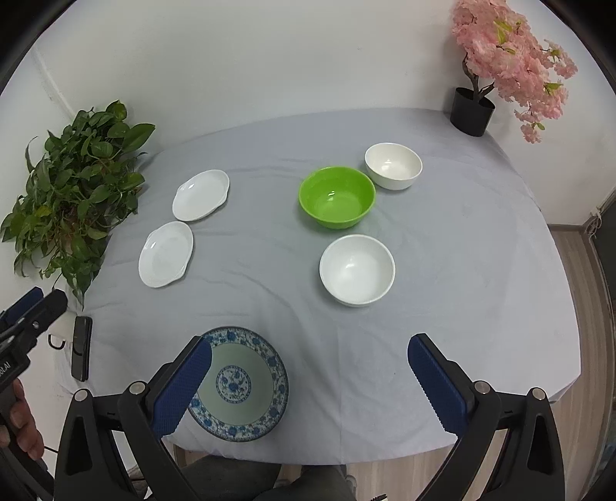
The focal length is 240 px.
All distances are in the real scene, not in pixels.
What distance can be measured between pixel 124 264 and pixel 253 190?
34.9 centimetres

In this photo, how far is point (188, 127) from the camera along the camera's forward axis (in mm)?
584

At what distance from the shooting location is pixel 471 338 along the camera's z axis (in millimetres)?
282

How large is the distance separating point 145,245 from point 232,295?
263 mm

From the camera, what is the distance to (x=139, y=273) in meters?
0.401

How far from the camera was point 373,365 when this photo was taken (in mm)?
289

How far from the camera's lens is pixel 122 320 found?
36.1 cm

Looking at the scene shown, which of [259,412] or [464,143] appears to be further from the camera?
[464,143]

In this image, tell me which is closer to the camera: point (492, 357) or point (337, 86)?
point (492, 357)

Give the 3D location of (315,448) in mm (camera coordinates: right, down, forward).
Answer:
(6, 238, 247)

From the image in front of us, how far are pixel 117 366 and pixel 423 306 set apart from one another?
55.7 centimetres

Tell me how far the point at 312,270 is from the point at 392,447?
11.23 inches

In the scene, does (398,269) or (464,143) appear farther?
(464,143)

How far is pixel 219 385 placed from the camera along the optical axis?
29.8 cm

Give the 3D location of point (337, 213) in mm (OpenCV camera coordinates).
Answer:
(47, -92, 404)

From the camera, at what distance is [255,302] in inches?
13.78

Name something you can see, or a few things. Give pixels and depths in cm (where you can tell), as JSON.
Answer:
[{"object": "green bowl", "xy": [337, 197], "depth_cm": 41.8}, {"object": "black pot", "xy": [472, 112], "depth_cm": 44.4}, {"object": "leafy green plant", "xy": [73, 197]}, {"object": "blue-patterned plate", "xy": [241, 384], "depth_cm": 29.6}, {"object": "black phone", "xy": [82, 347]}]

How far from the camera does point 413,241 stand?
0.364 metres
